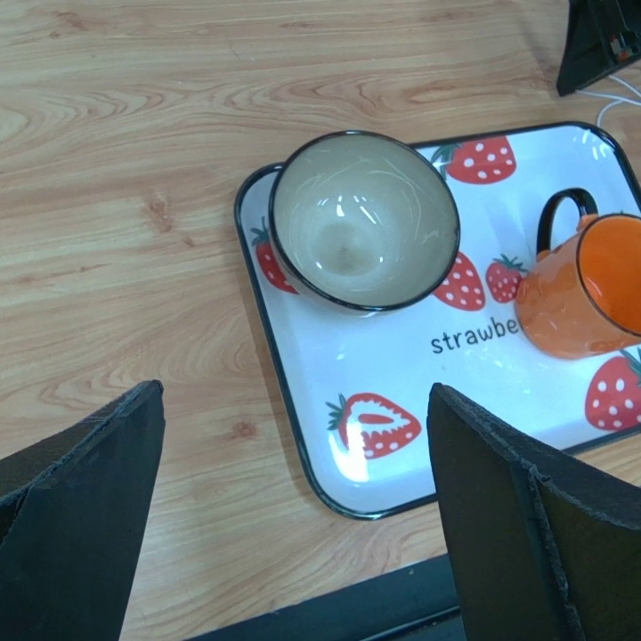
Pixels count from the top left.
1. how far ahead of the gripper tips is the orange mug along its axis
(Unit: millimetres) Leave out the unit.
229
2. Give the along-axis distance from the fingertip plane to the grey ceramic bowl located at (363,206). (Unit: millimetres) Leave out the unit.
264
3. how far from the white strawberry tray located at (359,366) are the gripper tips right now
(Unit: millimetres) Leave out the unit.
274
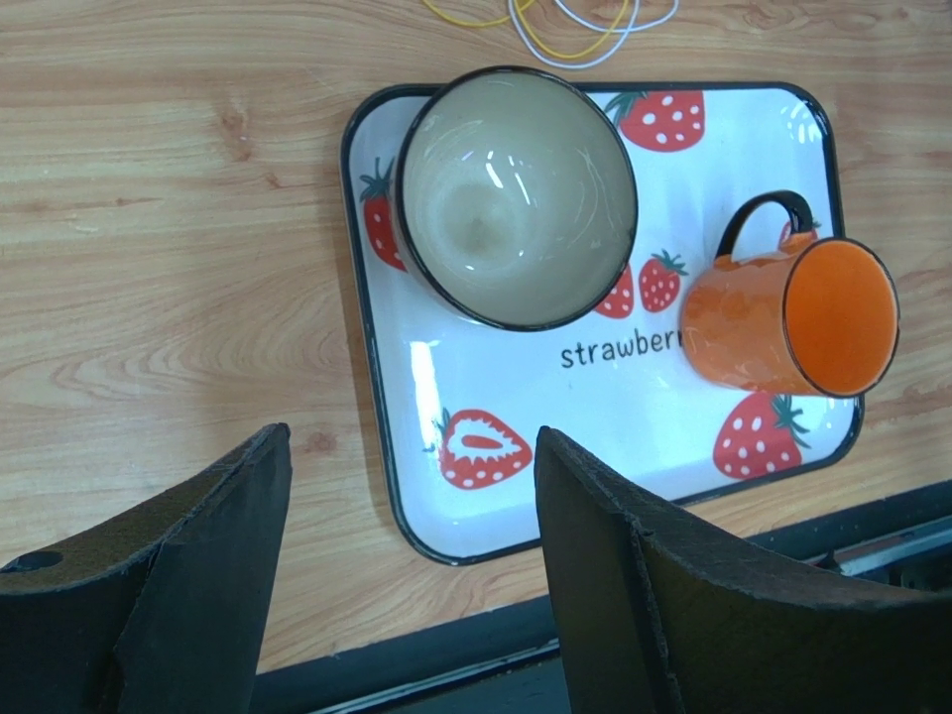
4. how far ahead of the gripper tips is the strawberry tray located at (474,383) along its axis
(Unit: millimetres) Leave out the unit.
150
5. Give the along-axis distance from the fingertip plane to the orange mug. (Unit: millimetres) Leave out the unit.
153
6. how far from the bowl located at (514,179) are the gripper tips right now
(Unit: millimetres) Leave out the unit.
250
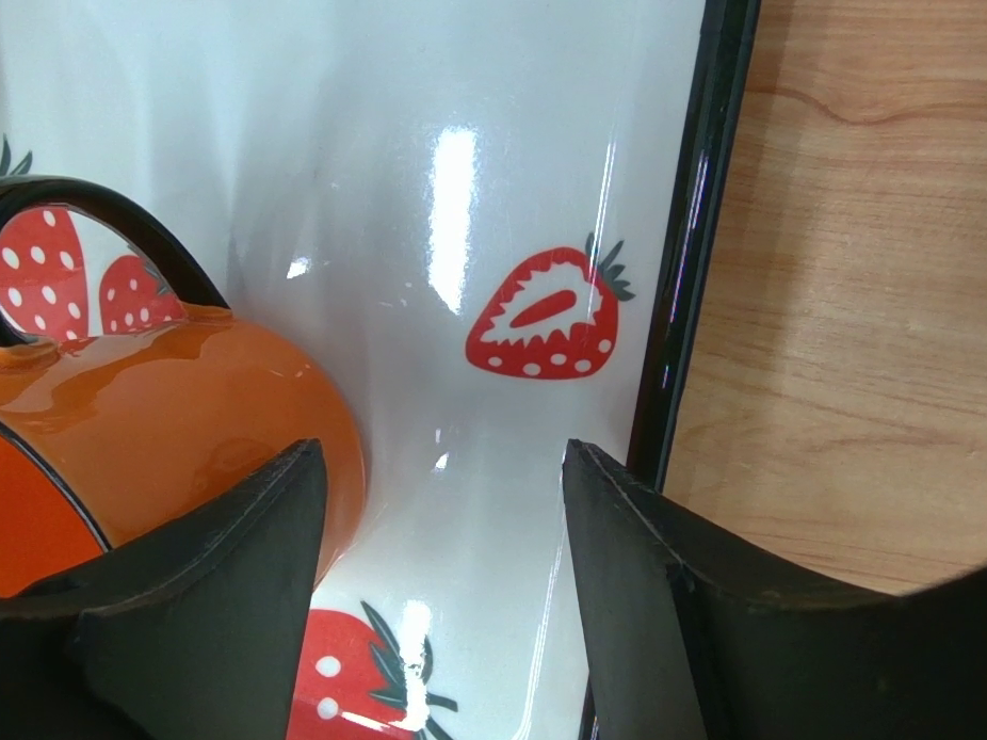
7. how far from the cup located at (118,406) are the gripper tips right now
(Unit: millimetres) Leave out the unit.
65
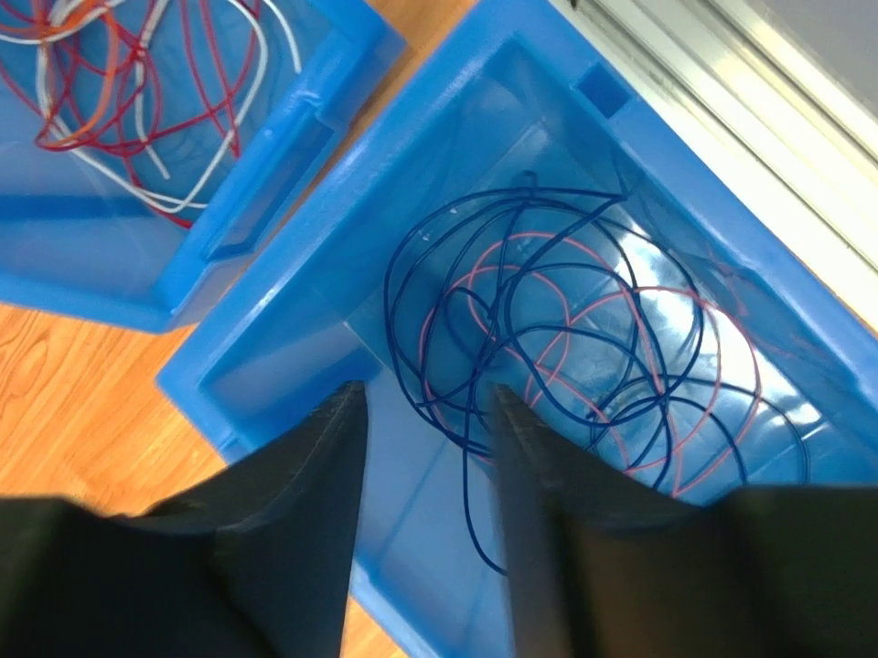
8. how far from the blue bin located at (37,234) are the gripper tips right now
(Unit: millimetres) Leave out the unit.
170
